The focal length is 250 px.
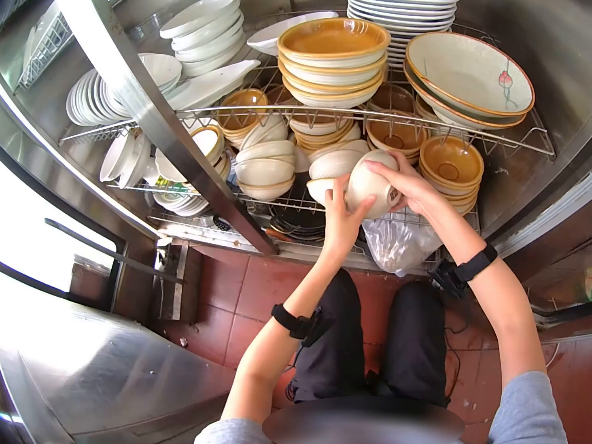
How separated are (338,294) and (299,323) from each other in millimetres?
266

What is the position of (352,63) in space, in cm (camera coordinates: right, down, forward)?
(5.4, -16.5, 21.5)

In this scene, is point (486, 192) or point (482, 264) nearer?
point (482, 264)

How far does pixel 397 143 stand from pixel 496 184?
229 mm

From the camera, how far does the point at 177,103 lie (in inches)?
14.61

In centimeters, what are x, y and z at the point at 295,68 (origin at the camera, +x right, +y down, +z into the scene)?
(-0.5, -16.7, 23.5)

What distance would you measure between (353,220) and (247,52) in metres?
0.412

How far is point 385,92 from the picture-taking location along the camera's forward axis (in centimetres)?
52.8

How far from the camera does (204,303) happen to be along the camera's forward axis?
0.910 m

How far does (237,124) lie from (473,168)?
0.546 metres

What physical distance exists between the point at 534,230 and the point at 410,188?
0.654 ft

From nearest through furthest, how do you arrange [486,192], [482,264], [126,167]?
[482,264] < [486,192] < [126,167]

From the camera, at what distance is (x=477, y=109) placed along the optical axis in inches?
6.97

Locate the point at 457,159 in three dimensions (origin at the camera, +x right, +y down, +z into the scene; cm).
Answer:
(30.4, -11.9, 39.0)

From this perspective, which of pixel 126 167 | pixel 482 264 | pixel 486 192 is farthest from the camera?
pixel 126 167

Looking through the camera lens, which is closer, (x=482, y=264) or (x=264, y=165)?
(x=482, y=264)

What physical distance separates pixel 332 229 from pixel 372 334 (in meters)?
0.546

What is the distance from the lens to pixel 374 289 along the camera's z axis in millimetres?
799

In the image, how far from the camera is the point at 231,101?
0.538 m

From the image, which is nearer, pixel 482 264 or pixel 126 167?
pixel 482 264

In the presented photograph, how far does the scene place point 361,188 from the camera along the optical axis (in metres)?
0.381

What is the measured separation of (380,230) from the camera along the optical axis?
60.7cm

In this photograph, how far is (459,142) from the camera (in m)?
0.388
